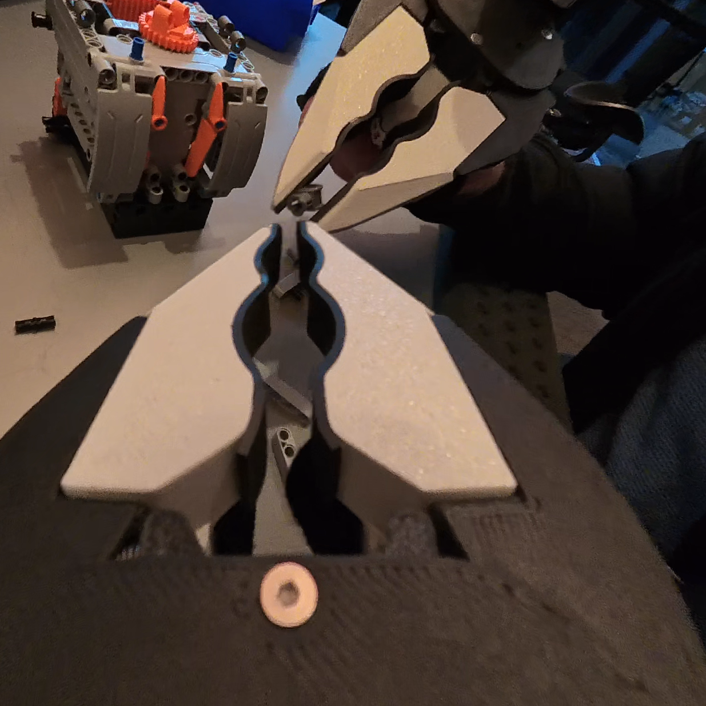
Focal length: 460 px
Prompt: Looking at this photo, what's the depth of point (515, 10)? Round it.
Response: 19 cm

Prompt: farther from camera: point (379, 332) or point (165, 476)?
Response: point (379, 332)

Prompt: Is point (397, 599) or point (563, 397) the nearer one?
Response: point (397, 599)

Prompt: I want to know how far point (70, 449) is from the camera. Round it.
Response: 7 cm

Prompt: Length of the straight line joining point (515, 10) and point (698, 334)? Round it.
Response: 20 cm

Prompt: What's the range from the camera to point (698, 334)? Round it.
Response: 28 cm

